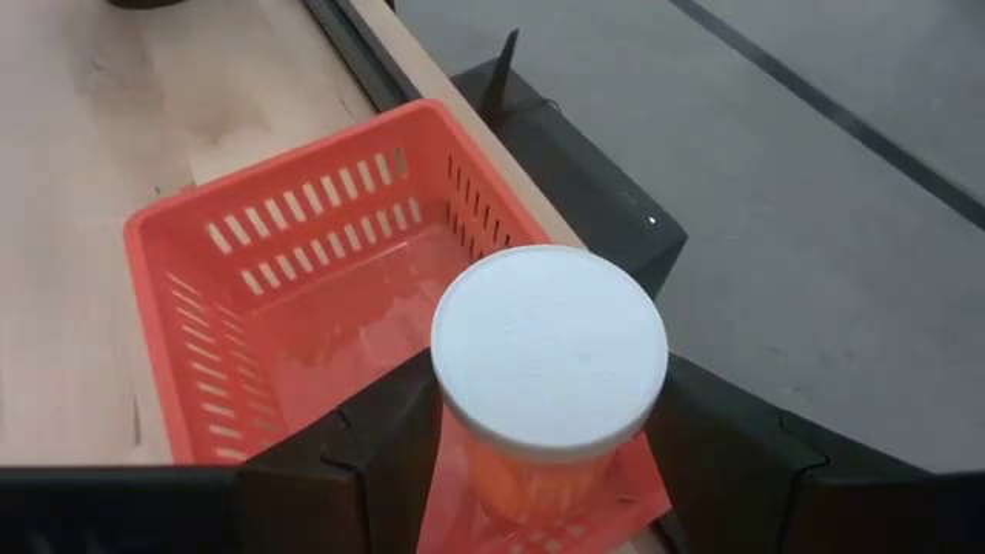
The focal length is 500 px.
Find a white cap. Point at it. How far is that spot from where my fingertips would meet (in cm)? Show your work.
Where the fingertips would meet: at (542, 365), depth: about 10.9 cm
White cap: at (548, 337), depth: about 9.0 cm
Ahead = object depth - fingertip depth = 9.0 - 10.9 = -1.9 cm
Right of the fingertips: about -0.1 cm
Down from the fingertips: about -0.8 cm
Straight-line distance = sqrt(ahead^2 + right^2 + down^2) = sqrt((-1.9)^2 + (-0.1)^2 + (-0.8)^2) = 2.1 cm
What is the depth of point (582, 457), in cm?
8.1
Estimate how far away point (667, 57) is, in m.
1.596
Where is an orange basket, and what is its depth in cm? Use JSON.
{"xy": [299, 260], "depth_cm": 19.4}
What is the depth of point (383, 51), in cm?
25.7
